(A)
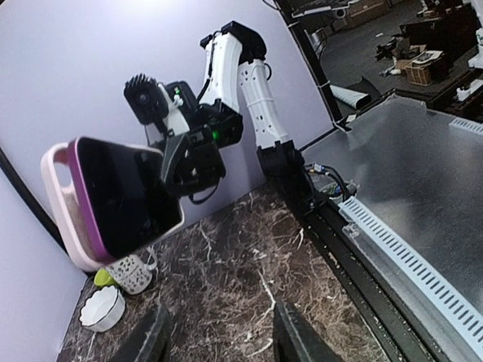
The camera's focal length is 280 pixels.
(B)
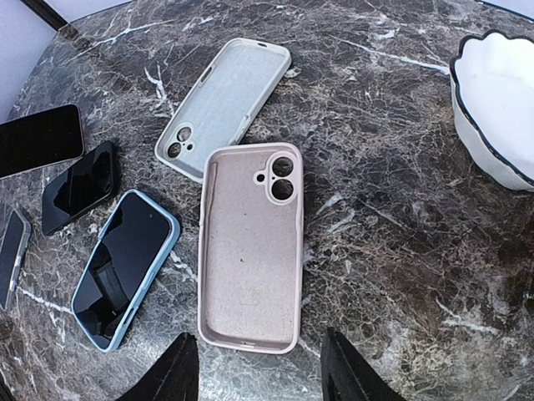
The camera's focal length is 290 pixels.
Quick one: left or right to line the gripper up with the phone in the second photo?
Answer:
Left
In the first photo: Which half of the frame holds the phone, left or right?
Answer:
Left
